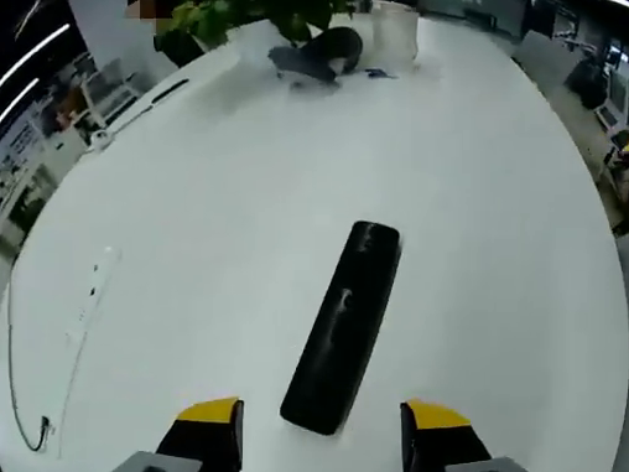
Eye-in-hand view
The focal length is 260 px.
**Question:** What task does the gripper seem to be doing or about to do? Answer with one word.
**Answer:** Grasping

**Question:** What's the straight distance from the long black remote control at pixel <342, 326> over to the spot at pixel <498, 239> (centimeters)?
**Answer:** 15.5

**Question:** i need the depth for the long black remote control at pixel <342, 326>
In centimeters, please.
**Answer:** 15.8

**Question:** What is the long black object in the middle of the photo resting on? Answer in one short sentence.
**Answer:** The long black object is resting on a white tabletop.

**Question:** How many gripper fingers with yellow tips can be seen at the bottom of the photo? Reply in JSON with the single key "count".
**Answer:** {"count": 2}

